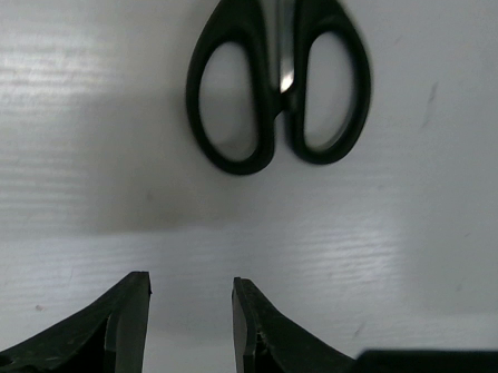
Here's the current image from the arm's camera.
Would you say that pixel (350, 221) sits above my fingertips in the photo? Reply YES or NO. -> YES
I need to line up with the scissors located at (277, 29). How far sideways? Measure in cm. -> 2.9 to the right
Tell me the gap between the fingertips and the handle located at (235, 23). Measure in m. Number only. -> 0.086
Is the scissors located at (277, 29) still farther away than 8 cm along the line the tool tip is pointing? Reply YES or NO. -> NO
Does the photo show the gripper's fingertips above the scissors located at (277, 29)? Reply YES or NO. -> NO
